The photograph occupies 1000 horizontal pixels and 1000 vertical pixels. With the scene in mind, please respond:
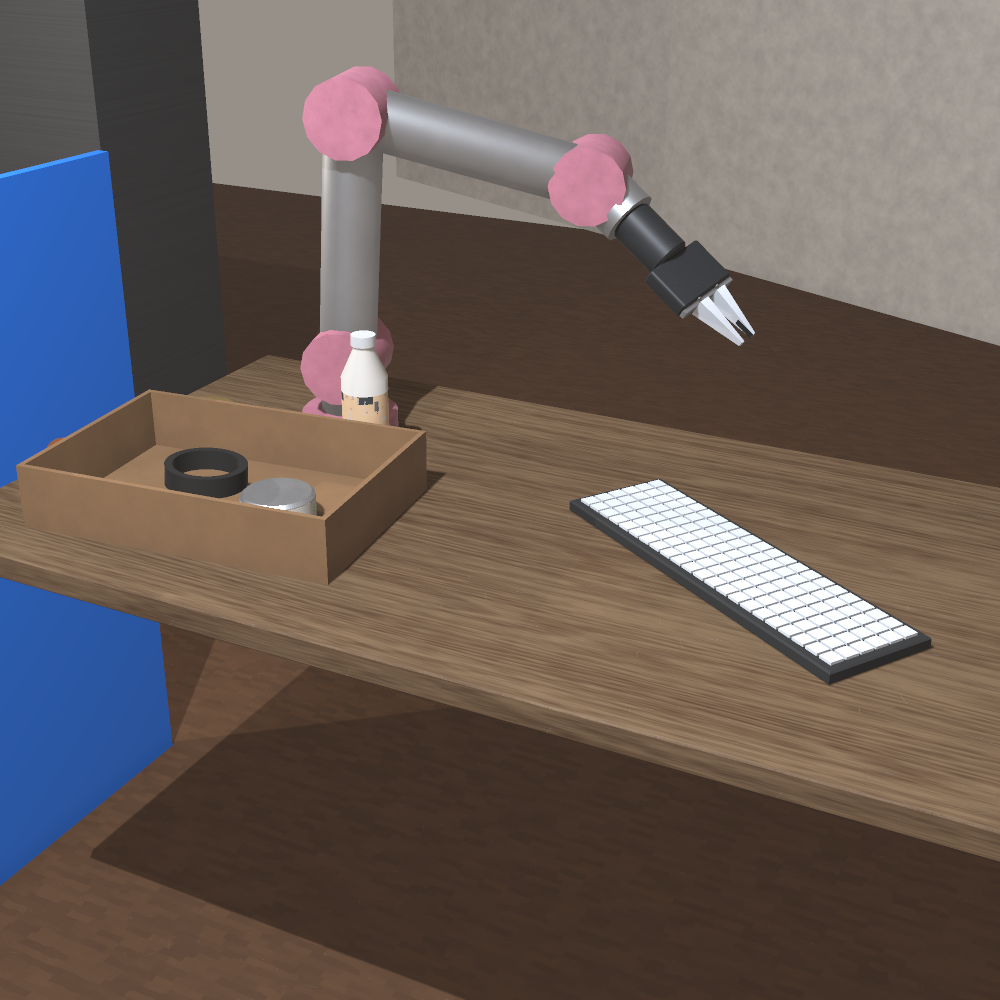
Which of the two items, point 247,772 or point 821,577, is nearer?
point 821,577

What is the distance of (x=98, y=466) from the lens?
167.0 cm

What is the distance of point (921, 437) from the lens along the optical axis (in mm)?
3975

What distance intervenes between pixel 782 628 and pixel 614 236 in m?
0.62

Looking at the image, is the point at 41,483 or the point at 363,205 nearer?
the point at 41,483

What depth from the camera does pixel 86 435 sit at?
1.64 meters

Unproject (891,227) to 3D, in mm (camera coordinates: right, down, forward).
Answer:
(1389, -967, 4940)

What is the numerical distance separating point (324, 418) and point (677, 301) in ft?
1.47

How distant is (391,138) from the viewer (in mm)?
1644

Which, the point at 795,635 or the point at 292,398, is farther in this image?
the point at 292,398

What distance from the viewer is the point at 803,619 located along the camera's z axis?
53.51 inches

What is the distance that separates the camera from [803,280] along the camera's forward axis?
5.30 metres

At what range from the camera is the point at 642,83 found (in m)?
5.67

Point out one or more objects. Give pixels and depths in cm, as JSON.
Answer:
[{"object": "keyboard", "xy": [752, 581], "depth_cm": 142.6}]

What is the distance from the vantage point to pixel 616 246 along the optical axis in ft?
19.36

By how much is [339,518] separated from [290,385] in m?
0.59

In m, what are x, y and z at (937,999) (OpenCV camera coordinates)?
(0.633, 0.722, 2.014)

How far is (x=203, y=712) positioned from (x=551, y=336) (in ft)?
8.01
